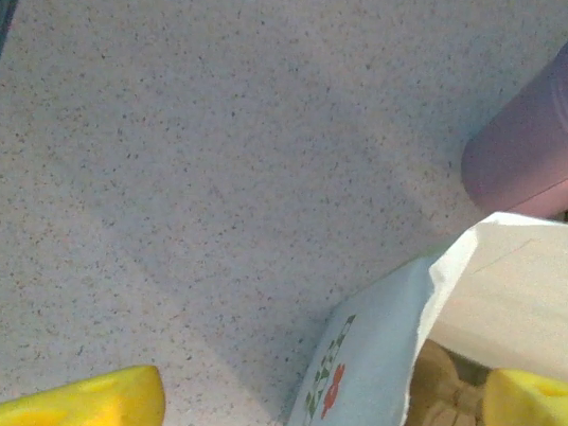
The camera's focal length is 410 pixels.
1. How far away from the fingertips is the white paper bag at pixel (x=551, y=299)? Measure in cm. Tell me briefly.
My estimate: 11.2 cm.
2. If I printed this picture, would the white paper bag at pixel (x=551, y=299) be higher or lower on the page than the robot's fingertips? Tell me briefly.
The white paper bag at pixel (x=551, y=299) is higher in the picture.
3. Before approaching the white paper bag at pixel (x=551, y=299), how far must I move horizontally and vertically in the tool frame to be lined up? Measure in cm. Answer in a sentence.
It's 8.9 cm to the right and 2.1 cm down in the gripper's frame.
